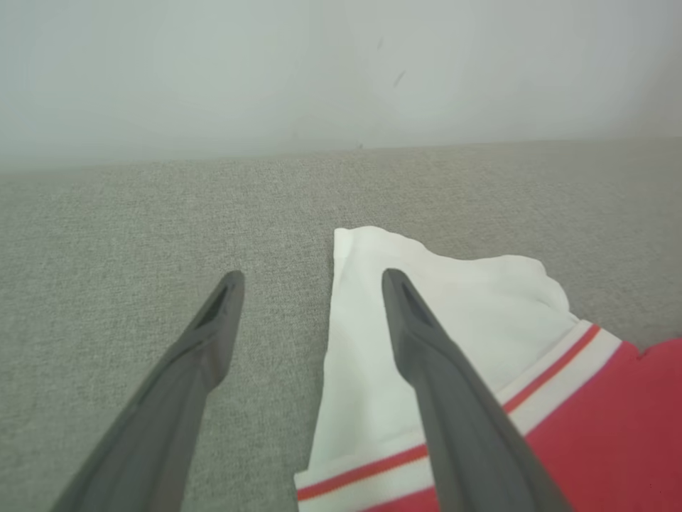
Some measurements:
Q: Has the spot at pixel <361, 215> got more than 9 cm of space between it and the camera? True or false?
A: True.
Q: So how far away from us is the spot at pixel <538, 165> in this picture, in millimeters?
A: About 305 mm.
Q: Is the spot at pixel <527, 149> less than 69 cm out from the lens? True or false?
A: True.
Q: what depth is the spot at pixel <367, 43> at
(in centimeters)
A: About 35.5 cm.
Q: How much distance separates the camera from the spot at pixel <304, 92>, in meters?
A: About 0.371 m.
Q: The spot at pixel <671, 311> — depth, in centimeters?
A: About 20.1 cm.
